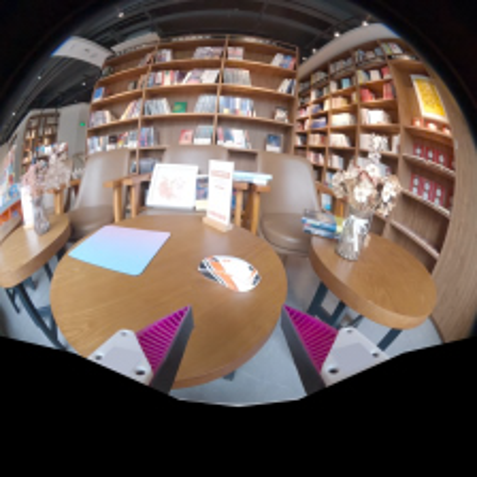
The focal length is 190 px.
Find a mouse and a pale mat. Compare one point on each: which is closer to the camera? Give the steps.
Mouse: pixel (231, 271), depth: about 35.5 cm
Pale mat: pixel (120, 250), depth: about 40.1 cm
Compare the depths: 35.5 < 40.1
Closer: mouse
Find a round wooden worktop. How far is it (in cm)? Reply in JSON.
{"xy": [128, 309], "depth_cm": 25.2}
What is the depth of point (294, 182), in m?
1.183
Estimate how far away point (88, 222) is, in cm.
73.4
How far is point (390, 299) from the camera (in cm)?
31.6
